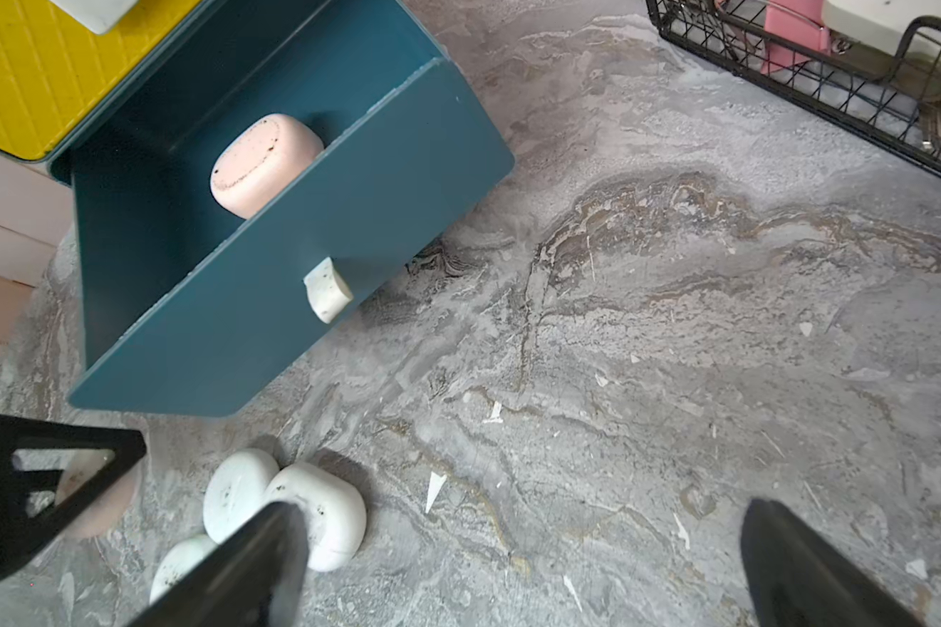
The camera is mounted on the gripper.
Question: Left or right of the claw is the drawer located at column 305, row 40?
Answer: left

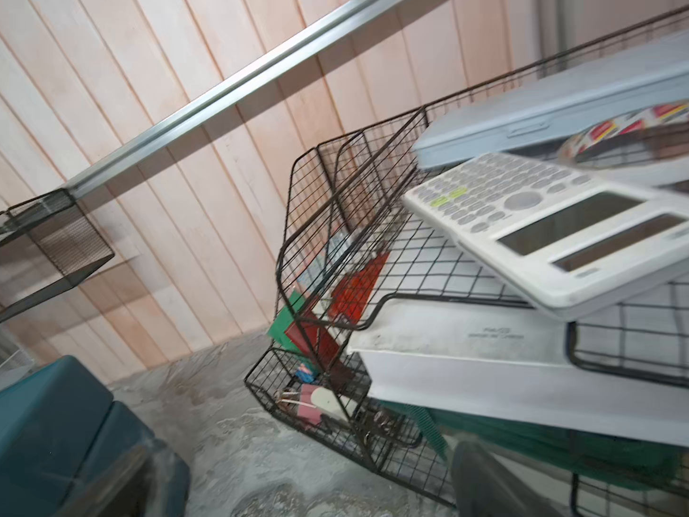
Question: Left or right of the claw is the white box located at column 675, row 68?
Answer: right

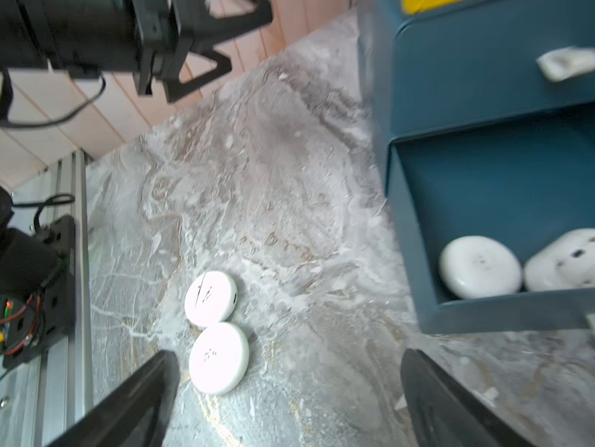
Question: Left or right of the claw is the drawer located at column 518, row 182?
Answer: right

